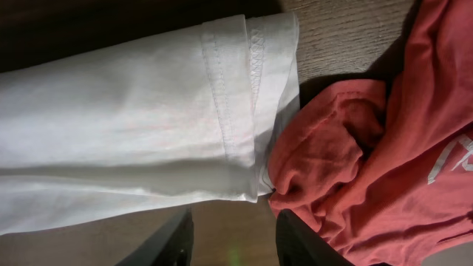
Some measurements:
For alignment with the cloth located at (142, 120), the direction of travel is left.
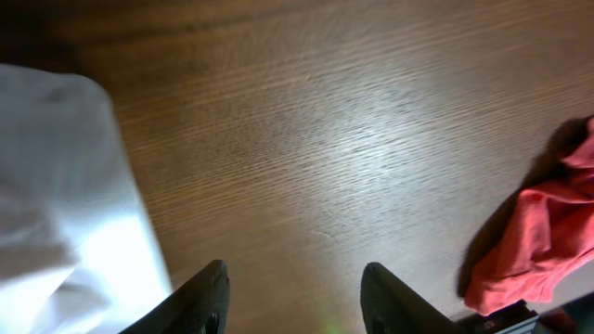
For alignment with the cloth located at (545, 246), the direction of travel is right.
